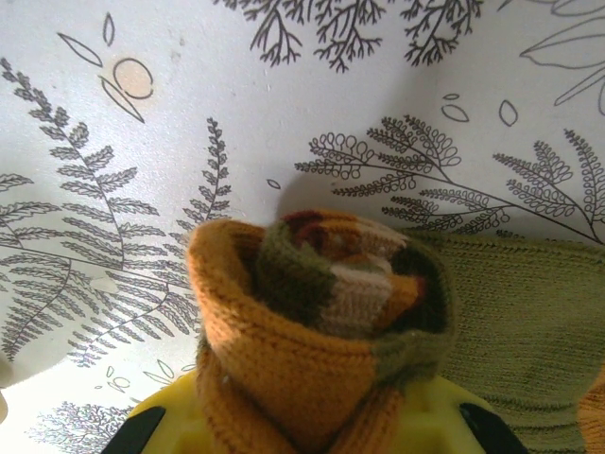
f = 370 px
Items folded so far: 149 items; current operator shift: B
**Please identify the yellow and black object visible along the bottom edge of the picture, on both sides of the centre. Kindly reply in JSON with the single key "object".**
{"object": "gripper fingers"}

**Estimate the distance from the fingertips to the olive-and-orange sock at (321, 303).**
approximately 3.5cm

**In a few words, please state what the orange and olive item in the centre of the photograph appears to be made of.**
Knitted yarn

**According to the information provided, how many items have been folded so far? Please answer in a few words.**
149 items

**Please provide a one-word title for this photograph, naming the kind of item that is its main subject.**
Knitwear

